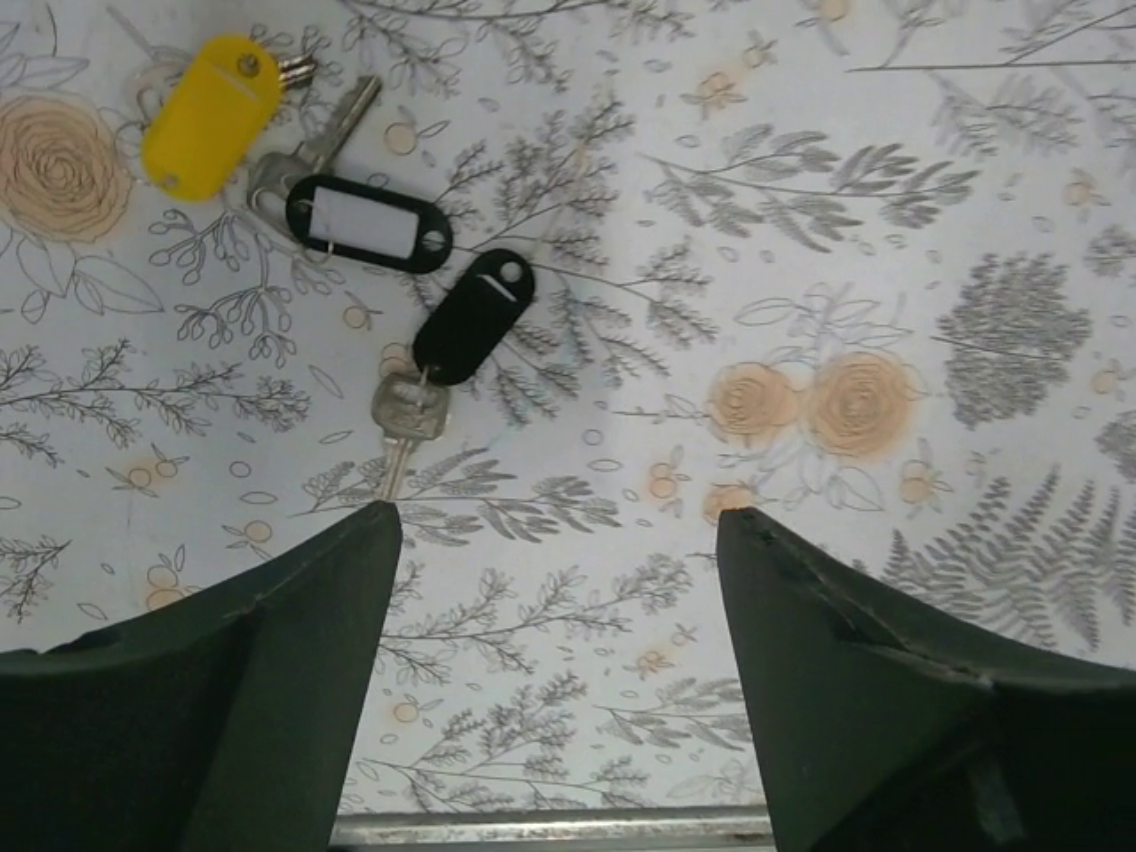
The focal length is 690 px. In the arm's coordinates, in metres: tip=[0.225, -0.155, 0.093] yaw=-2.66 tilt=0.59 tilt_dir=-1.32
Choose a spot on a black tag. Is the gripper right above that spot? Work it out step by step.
Black tag: at (490, 293)
Where the gripper would land: (520, 415)
Error right in the picture ≈ -0.008 m
Error up in the picture ≈ 0.040 m
Picture right, in the arm's axes = (cos(yaw), sin(yaw)) = (cos(-2.66), sin(-2.66)) = (-0.886, -0.463)
Picture up, in the arm's axes = (-sin(yaw), cos(yaw)) = (0.463, -0.886)
Move = error right * picture right + error up * picture up = -0.008 * (-0.886, -0.463) + 0.040 * (0.463, -0.886) = (0.026, -0.032) m
Target = tip + move = (0.225, -0.155) + (0.026, -0.032) = (0.251, -0.187) m
Distance to move = sqrt(0.026^2 + (-0.032)^2) = 0.041 m
Lined up (within 0.02 m)? 0.041 >= 0.02, so no
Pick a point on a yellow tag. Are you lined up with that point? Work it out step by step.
Yellow tag: at (226, 96)
Where the gripper would land: (520, 415)
Error right in the picture ≈ -0.079 m
Error up in the picture ≈ 0.095 m
Picture right, in the arm's axes = (cos(yaw), sin(yaw)) = (cos(-2.66), sin(-2.66)) = (-0.886, -0.463)
Picture up, in the arm's axes = (-sin(yaw), cos(yaw)) = (0.463, -0.886)
Move = error right * picture right + error up * picture up = -0.079 * (-0.886, -0.463) + 0.095 * (0.463, -0.886) = (0.114, -0.048) m
Target = tip + move = (0.225, -0.155) + (0.114, -0.048) = (0.339, -0.203) m
Distance to move = sqrt(0.114^2 + (-0.048)^2) = 0.124 m
Lined up (within 0.02 m)? 0.124 >= 0.02, so no
